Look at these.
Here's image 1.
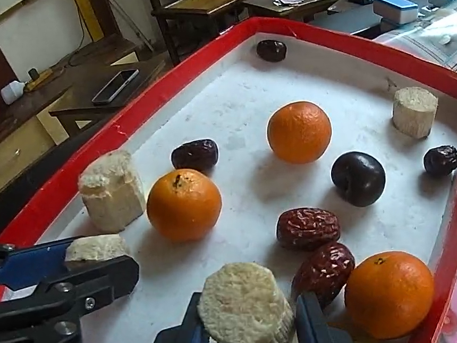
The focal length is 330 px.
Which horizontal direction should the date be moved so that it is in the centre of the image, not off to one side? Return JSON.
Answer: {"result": "left"}
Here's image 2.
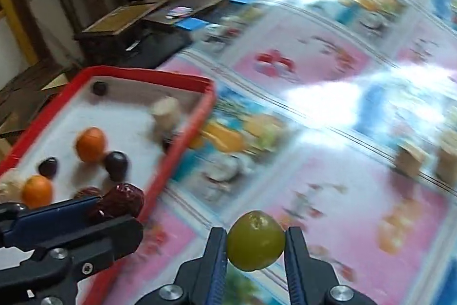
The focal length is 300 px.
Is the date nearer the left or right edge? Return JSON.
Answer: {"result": "left"}
